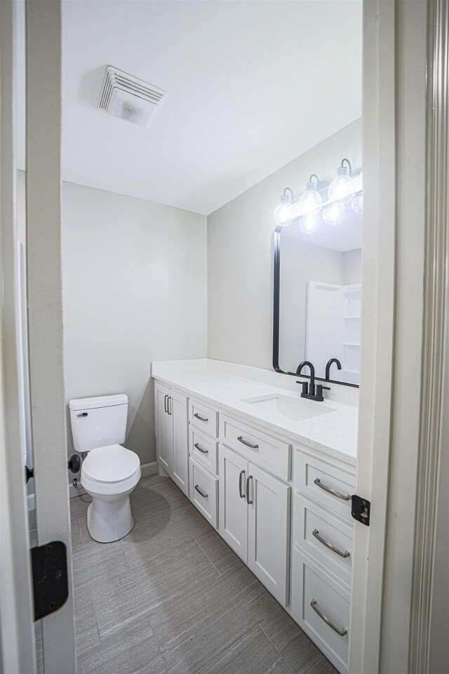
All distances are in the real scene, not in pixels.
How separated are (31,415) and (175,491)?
7.59 feet

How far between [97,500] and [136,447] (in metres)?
0.78

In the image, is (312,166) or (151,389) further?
(151,389)

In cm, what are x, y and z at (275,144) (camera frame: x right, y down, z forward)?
(32, -120, 181)

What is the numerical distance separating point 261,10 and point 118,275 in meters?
1.88

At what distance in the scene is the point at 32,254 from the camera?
0.40m

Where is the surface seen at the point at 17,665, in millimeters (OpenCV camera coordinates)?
(-258, 410, 360)

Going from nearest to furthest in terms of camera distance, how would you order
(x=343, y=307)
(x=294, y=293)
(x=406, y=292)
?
(x=406, y=292)
(x=343, y=307)
(x=294, y=293)

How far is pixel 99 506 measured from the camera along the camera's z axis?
185 centimetres

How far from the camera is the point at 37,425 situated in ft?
1.34

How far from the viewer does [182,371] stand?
9.14 feet

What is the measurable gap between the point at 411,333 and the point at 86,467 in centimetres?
200

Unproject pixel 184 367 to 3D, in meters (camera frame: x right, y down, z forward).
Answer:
(-0.39, 0.30, 2.83)

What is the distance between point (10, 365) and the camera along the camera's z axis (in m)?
0.38

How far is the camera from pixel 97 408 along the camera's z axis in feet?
7.27

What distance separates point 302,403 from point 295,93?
1646 millimetres

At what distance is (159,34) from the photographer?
1166mm

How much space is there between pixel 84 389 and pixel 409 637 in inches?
92.2

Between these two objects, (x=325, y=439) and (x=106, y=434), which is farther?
(x=106, y=434)

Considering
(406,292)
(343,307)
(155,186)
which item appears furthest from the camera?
(155,186)

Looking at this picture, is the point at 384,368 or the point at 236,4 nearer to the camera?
the point at 384,368

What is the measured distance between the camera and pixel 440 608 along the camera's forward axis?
533 millimetres

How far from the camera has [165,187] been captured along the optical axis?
2.38m
